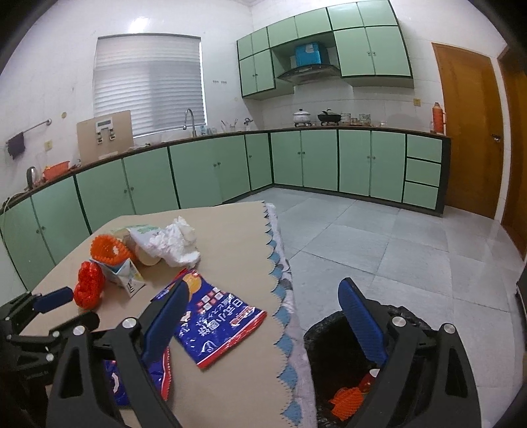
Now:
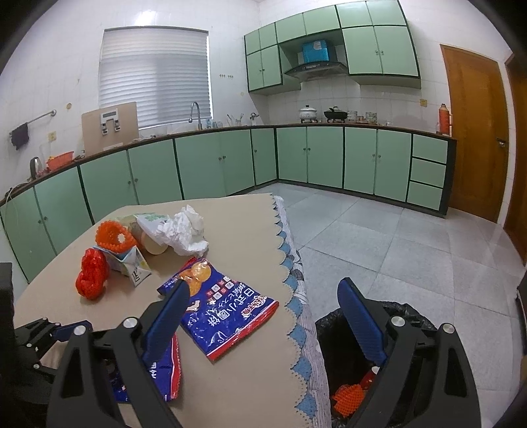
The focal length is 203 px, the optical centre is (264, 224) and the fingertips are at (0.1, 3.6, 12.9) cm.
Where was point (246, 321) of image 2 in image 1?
[234, 331]
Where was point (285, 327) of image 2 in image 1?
[272, 336]
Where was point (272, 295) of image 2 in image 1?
[260, 305]
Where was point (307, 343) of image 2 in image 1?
[293, 352]
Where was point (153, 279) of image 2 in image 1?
[147, 290]
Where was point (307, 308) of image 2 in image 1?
[294, 318]
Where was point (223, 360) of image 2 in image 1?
[213, 368]
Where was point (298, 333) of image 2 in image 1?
[285, 342]
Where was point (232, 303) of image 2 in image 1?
[221, 313]
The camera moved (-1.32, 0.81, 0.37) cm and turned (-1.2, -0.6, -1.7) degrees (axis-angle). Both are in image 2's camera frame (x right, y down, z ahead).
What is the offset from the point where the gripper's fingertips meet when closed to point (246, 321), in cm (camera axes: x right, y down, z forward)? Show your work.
In image 1: (234, 331)
Lens distortion: too large to triangulate
Depth ≈ 17.7 cm
Right of the camera ≈ -1.7 cm
Down from the camera ≈ 9.3 cm
Offset = (right, down, depth) − fingertips = (-1.7, 9.3, 17.7) − (0.1, 3.6, 12.9) = (-1.8, 5.7, 4.8) cm
Would the fingertips close on that exact spot? no
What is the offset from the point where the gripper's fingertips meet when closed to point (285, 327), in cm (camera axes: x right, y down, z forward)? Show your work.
In image 1: (272, 336)
Lens distortion: too large to triangulate
Depth ≈ 17.5 cm
Right of the camera ≈ 2.1 cm
Down from the camera ≈ 9.9 cm
Offset = (right, down, depth) − fingertips = (2.1, 9.9, 17.5) − (0.1, 3.6, 12.9) = (2.0, 6.3, 4.6) cm
Would the fingertips close on that exact spot? no
